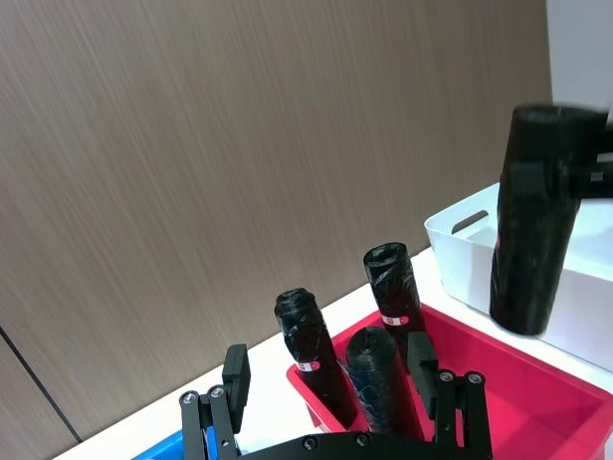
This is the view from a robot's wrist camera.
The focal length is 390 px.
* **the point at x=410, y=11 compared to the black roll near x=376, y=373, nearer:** black roll near x=376, y=373
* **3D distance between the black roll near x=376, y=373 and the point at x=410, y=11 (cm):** 57.1
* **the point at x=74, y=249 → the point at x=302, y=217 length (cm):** 30.4
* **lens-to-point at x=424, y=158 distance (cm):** 67.8
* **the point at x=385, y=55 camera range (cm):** 60.4
